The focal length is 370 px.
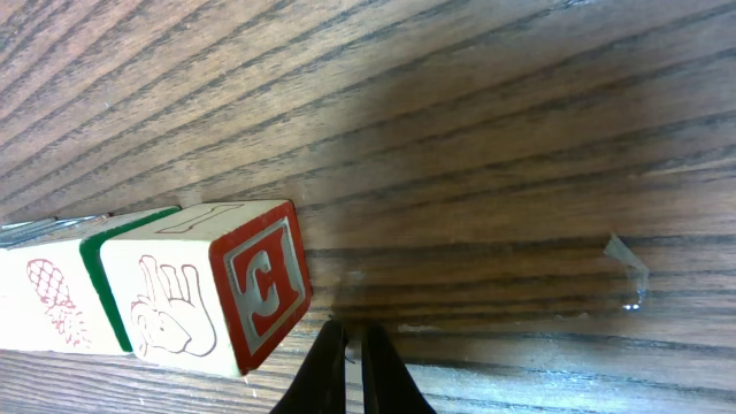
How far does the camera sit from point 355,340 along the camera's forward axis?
0.291 feet

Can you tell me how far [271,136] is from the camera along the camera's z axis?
3.55 inches

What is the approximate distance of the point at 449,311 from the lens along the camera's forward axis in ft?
0.28

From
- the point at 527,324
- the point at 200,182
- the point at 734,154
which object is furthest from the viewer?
the point at 200,182

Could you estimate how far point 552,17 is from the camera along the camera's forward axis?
63mm

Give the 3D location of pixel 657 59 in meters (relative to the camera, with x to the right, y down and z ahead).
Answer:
(0.048, -0.024, 0.060)

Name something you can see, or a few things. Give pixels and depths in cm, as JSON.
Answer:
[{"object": "end cube", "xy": [247, 288], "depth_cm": 7.6}]

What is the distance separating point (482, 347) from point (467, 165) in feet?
0.14

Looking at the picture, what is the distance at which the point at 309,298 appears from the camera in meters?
0.10

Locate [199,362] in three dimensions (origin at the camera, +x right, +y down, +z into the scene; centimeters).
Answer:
(-3.4, 3.2, 7.6)

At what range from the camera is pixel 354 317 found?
0.319ft

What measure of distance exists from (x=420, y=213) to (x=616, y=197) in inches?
1.46

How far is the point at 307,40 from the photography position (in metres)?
0.08

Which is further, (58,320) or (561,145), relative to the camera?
(58,320)

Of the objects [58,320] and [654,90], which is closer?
[654,90]

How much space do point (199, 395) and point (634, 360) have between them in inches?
5.23

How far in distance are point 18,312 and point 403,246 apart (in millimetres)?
103

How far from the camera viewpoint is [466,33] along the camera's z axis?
0.226 feet
